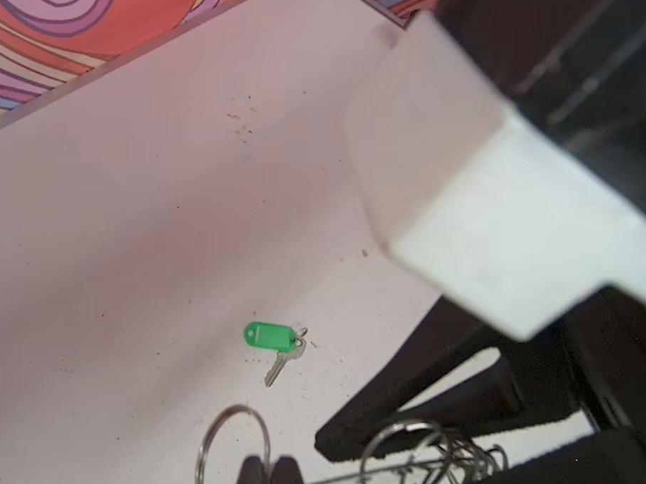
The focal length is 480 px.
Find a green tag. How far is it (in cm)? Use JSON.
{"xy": [264, 335], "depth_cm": 44.5}
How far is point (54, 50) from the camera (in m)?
0.59
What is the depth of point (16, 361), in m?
0.42
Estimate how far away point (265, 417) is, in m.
0.41
